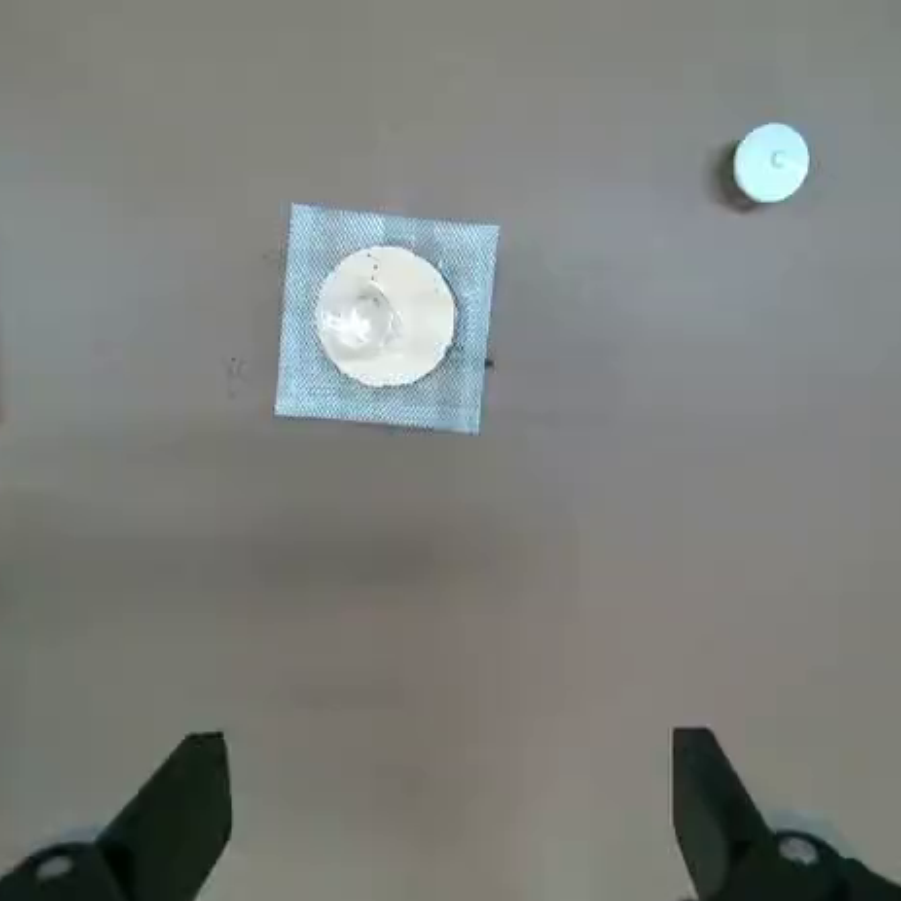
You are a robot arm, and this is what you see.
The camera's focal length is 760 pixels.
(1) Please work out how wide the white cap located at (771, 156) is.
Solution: Maybe 5.0 cm.
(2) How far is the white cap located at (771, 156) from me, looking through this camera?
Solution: 51.8 cm from the camera.
